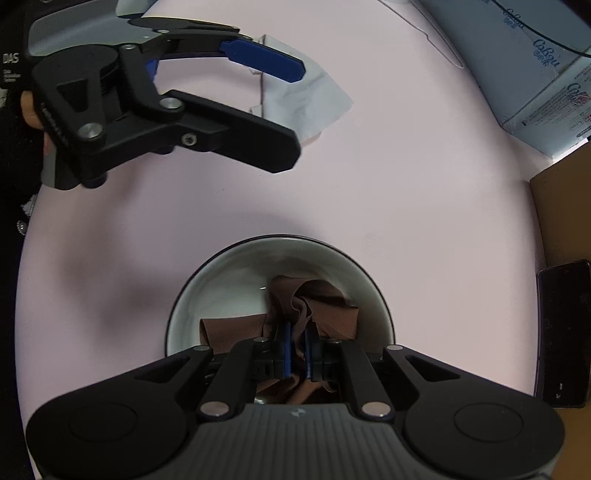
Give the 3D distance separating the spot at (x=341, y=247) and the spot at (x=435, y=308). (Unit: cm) approx. 9.4 cm
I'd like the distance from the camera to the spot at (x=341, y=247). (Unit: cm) approx. 19.9 cm
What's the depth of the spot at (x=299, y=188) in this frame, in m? approx. 0.203 m
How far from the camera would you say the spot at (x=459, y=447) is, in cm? approx. 3.8 cm
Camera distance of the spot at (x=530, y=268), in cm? approx. 23.6 cm
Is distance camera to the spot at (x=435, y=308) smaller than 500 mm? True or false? true
